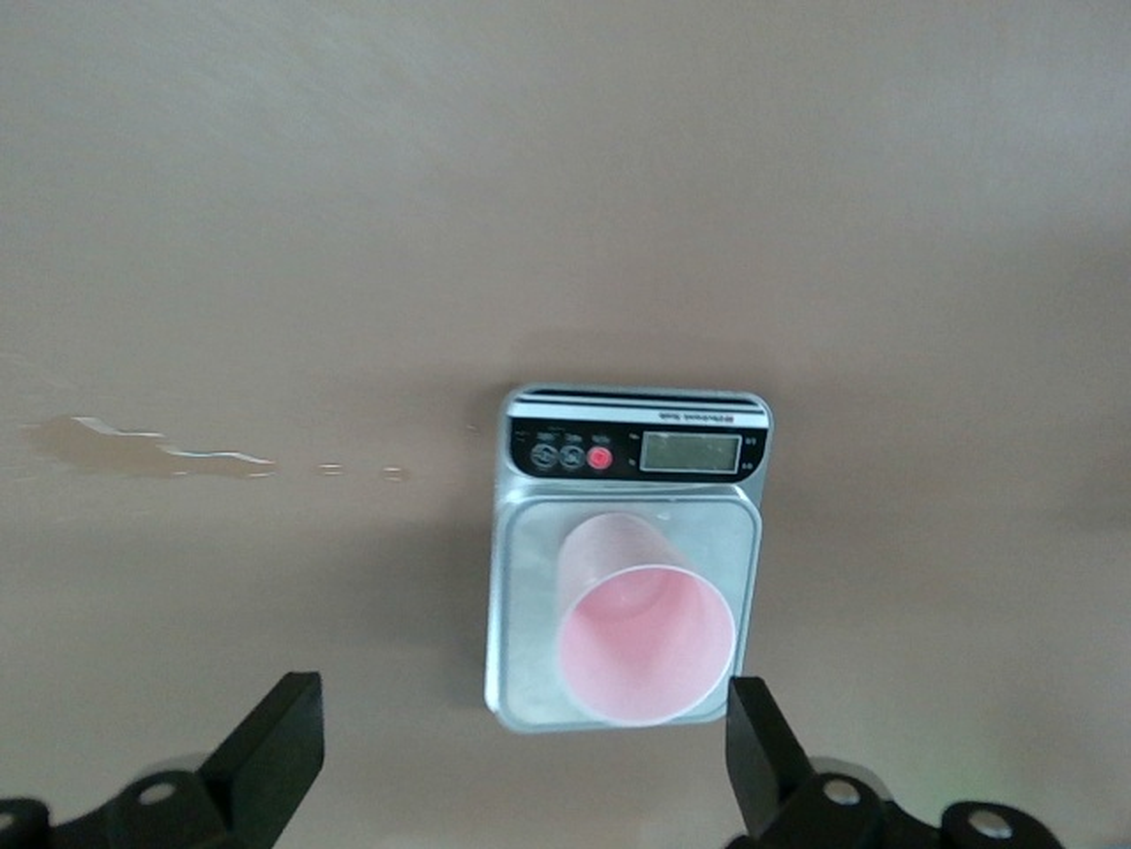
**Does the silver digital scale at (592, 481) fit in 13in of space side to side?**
Yes

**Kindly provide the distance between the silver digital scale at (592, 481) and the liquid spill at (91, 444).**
9.8in

